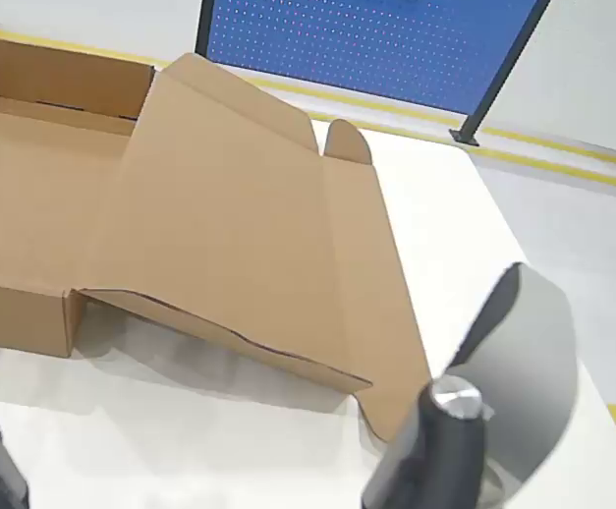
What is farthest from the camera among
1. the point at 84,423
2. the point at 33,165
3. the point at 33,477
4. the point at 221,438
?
the point at 33,165

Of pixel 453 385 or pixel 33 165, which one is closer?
pixel 453 385

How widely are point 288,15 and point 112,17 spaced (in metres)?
0.862

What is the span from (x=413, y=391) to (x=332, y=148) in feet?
0.995

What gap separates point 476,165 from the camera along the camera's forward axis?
8.154ft

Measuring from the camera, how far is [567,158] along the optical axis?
2.816 metres

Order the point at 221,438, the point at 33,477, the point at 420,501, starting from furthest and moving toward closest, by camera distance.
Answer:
1. the point at 221,438
2. the point at 33,477
3. the point at 420,501

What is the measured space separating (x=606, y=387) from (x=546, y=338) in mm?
1789

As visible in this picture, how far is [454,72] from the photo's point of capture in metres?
2.555

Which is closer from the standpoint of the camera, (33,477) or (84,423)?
(33,477)

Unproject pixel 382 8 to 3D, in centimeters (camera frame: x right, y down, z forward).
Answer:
(34.2, -114.0, 231.5)

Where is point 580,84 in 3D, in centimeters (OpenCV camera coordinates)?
(132.9, -83.8, 261.2)

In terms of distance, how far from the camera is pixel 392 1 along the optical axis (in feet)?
7.532

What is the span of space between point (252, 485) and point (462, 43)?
8.449 ft

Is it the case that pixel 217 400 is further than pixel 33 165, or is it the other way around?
pixel 33 165

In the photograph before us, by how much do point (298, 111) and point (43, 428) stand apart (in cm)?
43.8

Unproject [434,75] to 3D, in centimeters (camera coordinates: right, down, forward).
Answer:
(62.8, -90.0, 256.5)

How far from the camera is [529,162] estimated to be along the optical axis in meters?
2.663

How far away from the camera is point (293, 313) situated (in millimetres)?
323

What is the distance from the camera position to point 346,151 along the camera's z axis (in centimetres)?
56.5

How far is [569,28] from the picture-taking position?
241.9 cm

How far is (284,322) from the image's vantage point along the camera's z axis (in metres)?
0.312

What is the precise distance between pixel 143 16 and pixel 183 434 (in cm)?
243.6
